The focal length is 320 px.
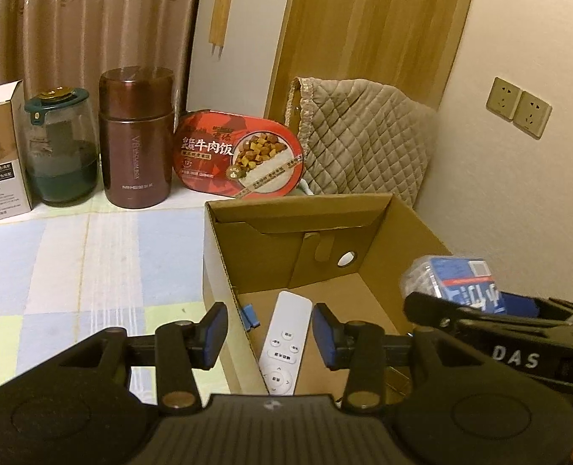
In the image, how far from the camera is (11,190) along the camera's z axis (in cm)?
32.3

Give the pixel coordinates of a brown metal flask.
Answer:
[137, 138]

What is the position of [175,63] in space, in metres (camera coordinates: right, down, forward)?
(-0.448, -0.694, 1.106)

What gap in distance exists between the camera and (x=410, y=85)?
666 mm

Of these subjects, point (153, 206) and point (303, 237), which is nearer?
point (303, 237)

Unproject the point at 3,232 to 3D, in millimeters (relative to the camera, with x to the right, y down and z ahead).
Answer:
(-406, 0, 317)

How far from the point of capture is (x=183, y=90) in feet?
3.864

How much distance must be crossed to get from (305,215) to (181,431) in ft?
0.867

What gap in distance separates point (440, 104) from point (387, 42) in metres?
0.287

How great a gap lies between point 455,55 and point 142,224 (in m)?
0.844

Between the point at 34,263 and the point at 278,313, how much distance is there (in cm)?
31.0

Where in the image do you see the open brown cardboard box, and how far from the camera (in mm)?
(407, 235), 330 mm

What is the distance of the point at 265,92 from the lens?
1.867 feet

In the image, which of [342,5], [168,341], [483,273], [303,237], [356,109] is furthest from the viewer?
[356,109]

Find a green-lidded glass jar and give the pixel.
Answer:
[61, 150]

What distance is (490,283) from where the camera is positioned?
194 mm

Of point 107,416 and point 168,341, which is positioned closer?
point 107,416

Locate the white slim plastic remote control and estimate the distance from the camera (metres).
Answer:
(285, 343), 0.293 metres

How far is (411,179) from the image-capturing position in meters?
0.750

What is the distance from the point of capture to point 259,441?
49 mm

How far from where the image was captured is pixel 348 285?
0.399 metres

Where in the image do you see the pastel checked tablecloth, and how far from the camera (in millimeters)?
(48, 269), 304 millimeters

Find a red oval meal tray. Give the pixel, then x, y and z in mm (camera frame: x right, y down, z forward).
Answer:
[240,155], at (-70, -119, 470)
